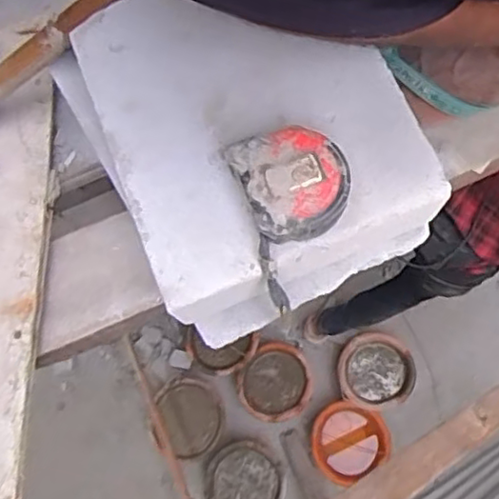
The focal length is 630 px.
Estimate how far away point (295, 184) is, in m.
0.370
